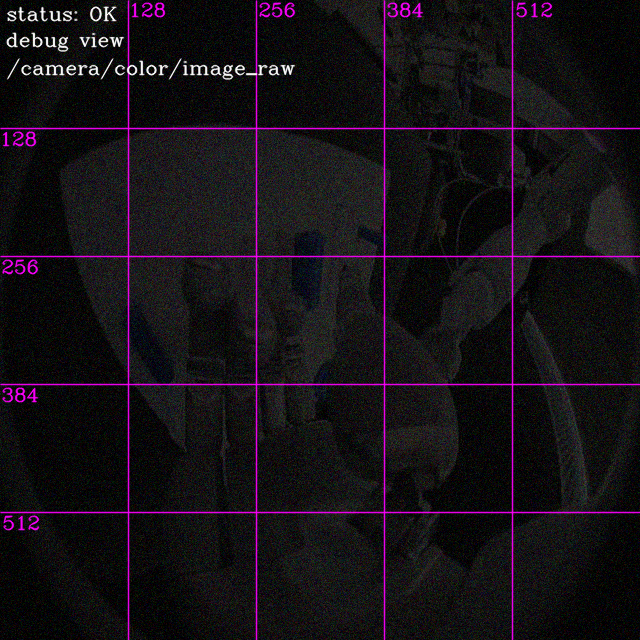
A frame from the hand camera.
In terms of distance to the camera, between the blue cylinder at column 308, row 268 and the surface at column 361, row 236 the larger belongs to the surface at column 361, row 236.
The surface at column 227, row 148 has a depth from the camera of 3.6 inches.
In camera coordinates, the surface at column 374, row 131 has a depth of 7.7 inches.
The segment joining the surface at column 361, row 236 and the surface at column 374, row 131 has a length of 5.2 inches.
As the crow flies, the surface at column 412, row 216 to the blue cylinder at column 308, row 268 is 19.7 inches.
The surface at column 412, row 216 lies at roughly 18.9 inches from the camera.
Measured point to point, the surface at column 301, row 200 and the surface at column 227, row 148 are 3.1 inches apart.
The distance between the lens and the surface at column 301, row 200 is 6.1 inches.
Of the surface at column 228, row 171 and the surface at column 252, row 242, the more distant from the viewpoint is the surface at column 252, row 242.
